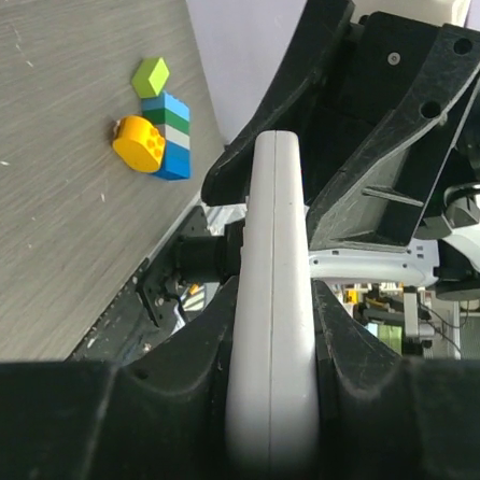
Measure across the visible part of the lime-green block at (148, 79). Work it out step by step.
Real size: about 5.5 cm
Opposite edges: (140, 97), (160, 57)
Size in pixels = sqrt((160 - 140)^2 + (97 - 57)^2) = 45 px
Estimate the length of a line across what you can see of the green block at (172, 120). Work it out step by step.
Real size: about 6.2 cm
Opposite edges: (143, 112), (188, 125)
Size in pixels = sqrt((188 - 143)^2 + (125 - 112)^2) = 47 px
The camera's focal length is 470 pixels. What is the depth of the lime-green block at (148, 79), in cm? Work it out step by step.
Distance from the camera = focal length * real size / size in pixels = 470 * 5.5 / 45 = 57.4 cm
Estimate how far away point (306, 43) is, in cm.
21.4
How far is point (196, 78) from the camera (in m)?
0.736
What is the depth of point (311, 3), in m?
0.219
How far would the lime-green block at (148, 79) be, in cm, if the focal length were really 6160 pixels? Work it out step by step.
Distance from the camera = focal length * real size / size in pixels = 6160 * 5.5 / 45 = 752.9 cm
